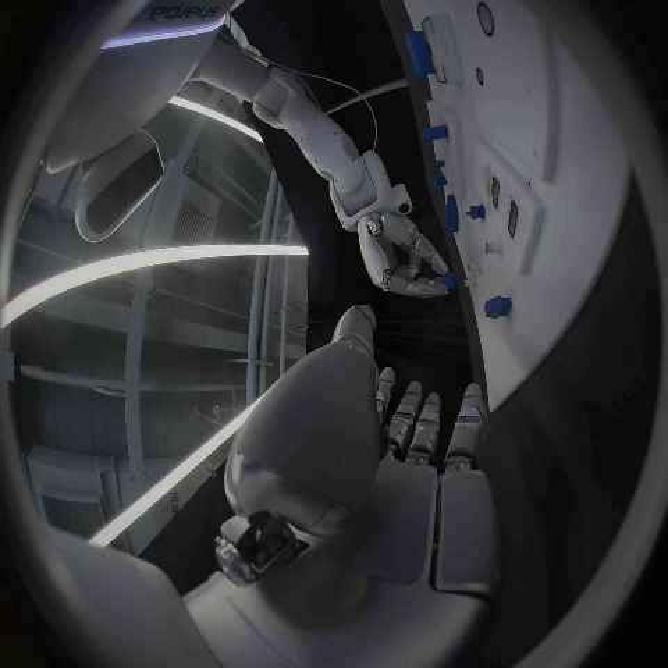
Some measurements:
does point <231, 386> sit further than 1000 millimetres away from the lens Yes.
Going by depth from the camera, is point <188, 507> the nearer one relative to point <180, 363>? Yes.
From the camera's point of view, which is nearer: point <490, 366> or point <471, 317>? point <490, 366>
Point <465, 205> or point <183, 212>, which one's closer? point <465, 205>
how far apart point <490, 366> and point <188, 507>
Report lengths in millimeters. 1072
